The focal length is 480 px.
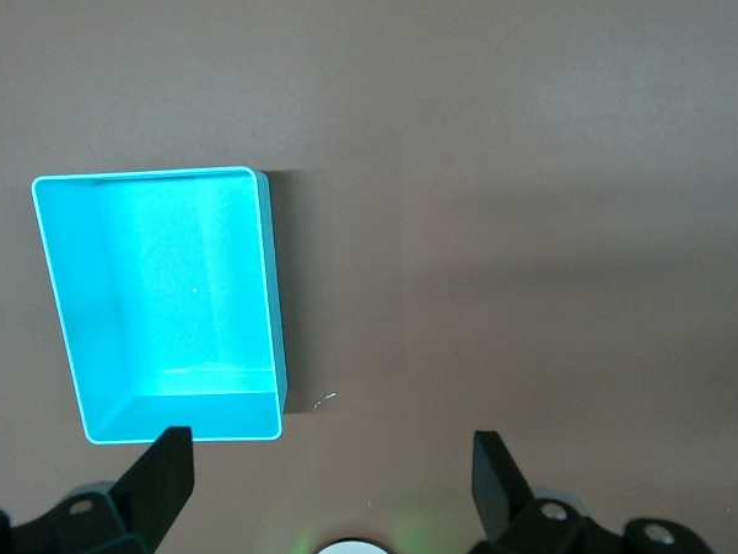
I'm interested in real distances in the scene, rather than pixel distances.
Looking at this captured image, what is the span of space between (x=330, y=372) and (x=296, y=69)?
39.3 centimetres

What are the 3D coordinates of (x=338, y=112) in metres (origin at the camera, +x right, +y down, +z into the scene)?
(-0.037, -0.199, 0.576)

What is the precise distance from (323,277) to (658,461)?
56.0 centimetres

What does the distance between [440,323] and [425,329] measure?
0.070ft

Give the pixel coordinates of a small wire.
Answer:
(324, 398)

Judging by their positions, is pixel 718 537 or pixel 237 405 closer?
pixel 237 405

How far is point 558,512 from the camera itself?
104 mm

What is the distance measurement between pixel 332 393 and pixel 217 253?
24.7cm

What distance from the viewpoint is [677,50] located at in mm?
561

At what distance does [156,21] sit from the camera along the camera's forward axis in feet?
1.804

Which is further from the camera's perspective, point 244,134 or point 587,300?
point 587,300

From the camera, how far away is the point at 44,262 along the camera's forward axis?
2.033ft

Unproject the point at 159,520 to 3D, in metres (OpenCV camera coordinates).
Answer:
(-0.057, 0.066, 0.127)

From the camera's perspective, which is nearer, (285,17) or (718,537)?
(285,17)

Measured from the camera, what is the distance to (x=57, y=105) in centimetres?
57.2

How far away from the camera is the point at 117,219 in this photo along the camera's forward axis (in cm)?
60.4

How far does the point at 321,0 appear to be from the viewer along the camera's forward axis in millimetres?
546

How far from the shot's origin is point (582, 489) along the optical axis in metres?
0.708
